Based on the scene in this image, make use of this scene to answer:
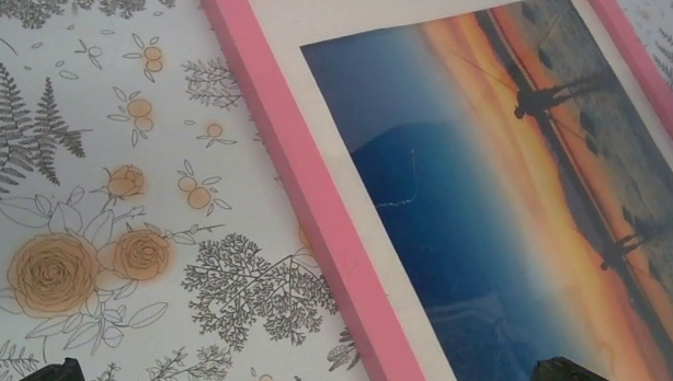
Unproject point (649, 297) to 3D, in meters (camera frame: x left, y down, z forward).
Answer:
(-0.214, 0.074, 0.339)

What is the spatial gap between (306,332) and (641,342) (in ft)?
0.754

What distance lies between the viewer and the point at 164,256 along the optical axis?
23.5 cm

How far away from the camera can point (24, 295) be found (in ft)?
0.673

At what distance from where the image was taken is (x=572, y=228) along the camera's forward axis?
0.334 meters

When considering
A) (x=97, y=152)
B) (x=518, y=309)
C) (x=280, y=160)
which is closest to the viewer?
(x=97, y=152)

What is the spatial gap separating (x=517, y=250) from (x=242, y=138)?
0.187 meters

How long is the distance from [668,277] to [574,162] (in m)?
0.104

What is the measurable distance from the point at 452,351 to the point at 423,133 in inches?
5.39

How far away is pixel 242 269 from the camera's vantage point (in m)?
0.248

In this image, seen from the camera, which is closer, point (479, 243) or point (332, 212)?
point (332, 212)

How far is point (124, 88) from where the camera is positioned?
0.847ft

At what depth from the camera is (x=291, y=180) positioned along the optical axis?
10.52 inches

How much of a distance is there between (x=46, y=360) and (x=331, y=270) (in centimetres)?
14.5

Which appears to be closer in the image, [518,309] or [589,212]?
[518,309]

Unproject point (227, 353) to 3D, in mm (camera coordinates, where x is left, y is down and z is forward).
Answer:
(55, 82, 230)

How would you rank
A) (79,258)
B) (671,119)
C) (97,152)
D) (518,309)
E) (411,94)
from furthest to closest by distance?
(671,119) > (411,94) > (518,309) > (97,152) > (79,258)

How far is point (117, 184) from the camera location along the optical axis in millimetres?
239

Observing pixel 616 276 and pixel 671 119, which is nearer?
pixel 616 276

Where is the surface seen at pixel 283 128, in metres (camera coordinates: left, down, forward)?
(0.031, -0.035, 0.272)

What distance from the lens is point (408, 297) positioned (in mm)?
271

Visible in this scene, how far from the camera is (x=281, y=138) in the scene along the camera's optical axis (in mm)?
269
